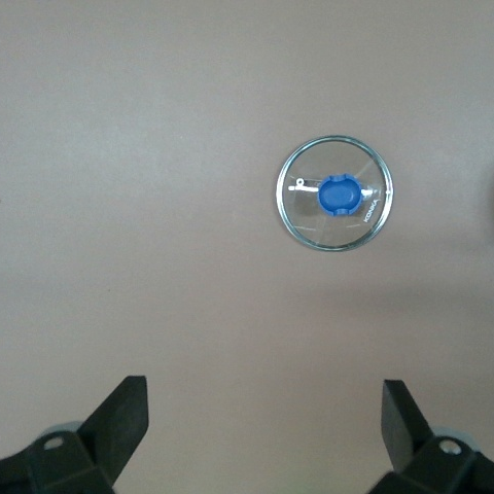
I need to point straight at the lid seen at 334,195. How much left/right, how much up/down?
Right: 7.1 centimeters; up: 10.6 centimeters

how far do I still have to push forward to be even with the lid seen at 334,195
39.9 centimeters

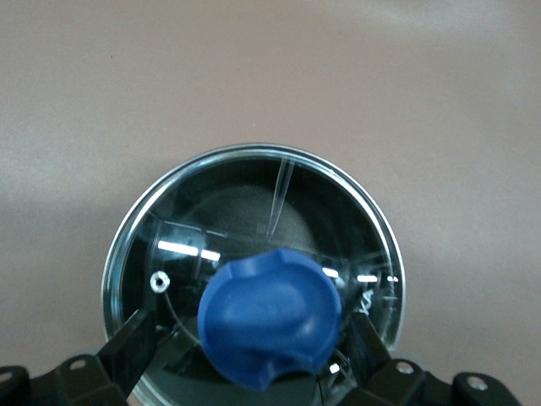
I need to point straight at the blue lid knob seen at 270,317. How much left/right, how much up/down?
Right: 0.9 centimeters; up: 1.8 centimeters

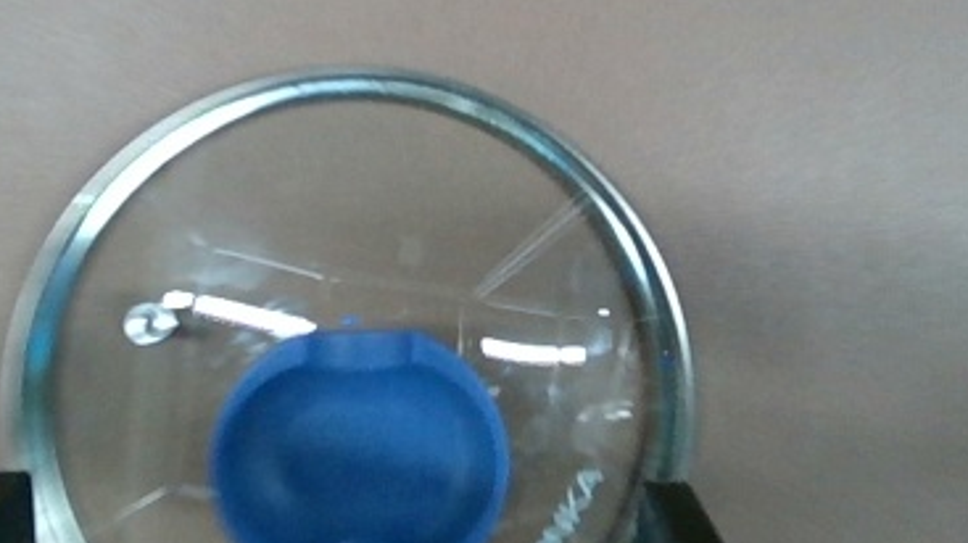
I need to point straight at the lid seen at 370,249. How much left/right, how much up/down?
Right: 0.2 centimeters; up: 2.8 centimeters

